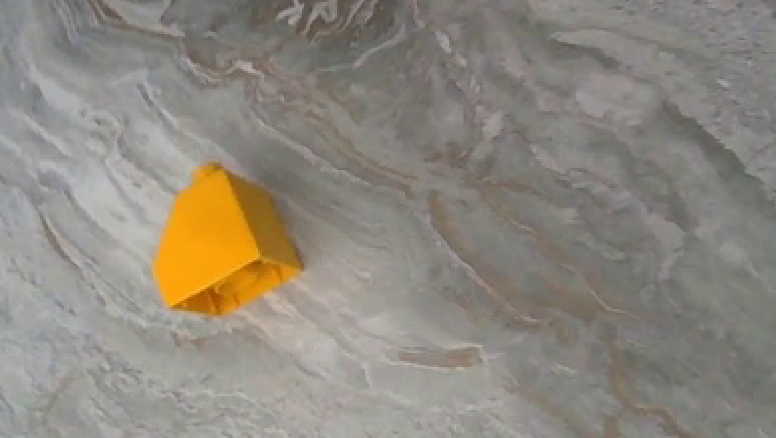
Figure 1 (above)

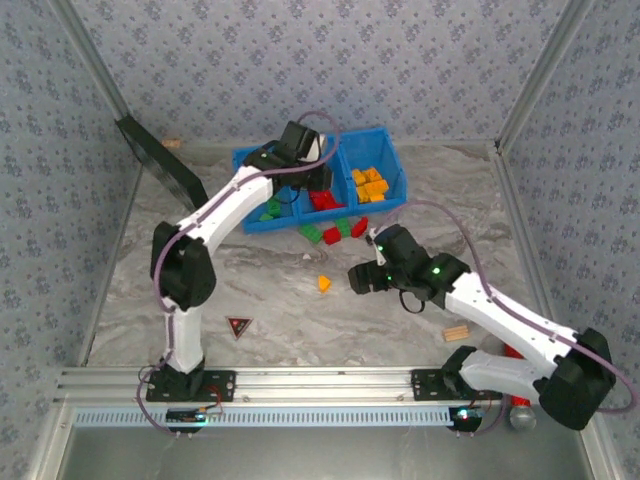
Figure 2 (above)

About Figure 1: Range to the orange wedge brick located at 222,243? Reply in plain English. Relative to the camera, the orange wedge brick located at 222,243 sits at a depth of 217 mm.
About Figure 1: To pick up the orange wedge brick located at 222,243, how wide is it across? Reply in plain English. Measured across, the orange wedge brick located at 222,243 comes to 41 mm.
